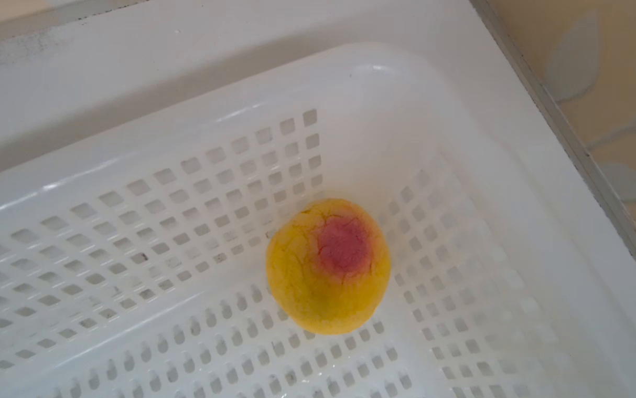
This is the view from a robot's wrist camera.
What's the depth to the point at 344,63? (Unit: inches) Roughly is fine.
6 in
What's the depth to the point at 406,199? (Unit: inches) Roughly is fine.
7 in
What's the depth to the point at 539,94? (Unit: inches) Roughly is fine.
13 in
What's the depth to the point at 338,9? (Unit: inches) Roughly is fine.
12 in
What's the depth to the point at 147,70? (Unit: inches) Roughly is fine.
11 in
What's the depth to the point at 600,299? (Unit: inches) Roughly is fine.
4 in
